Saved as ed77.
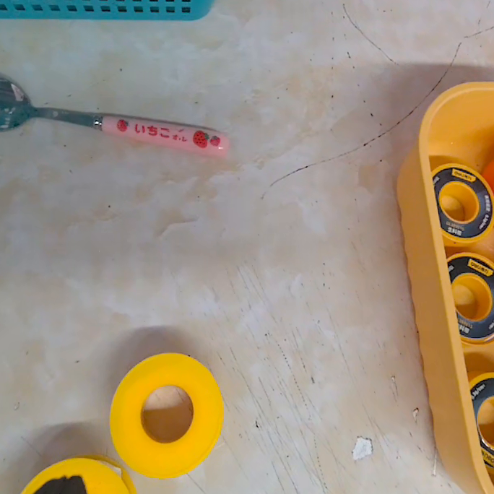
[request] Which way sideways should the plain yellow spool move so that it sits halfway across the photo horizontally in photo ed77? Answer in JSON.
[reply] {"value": "right"}
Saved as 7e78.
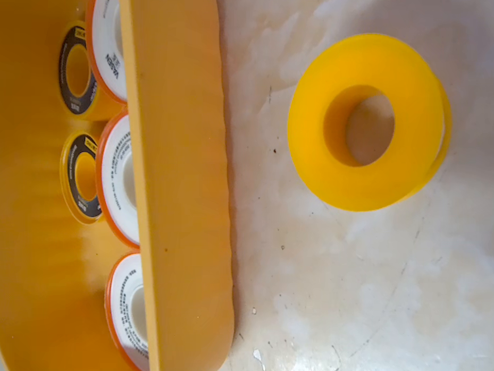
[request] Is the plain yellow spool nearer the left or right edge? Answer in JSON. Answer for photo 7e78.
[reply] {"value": "right"}
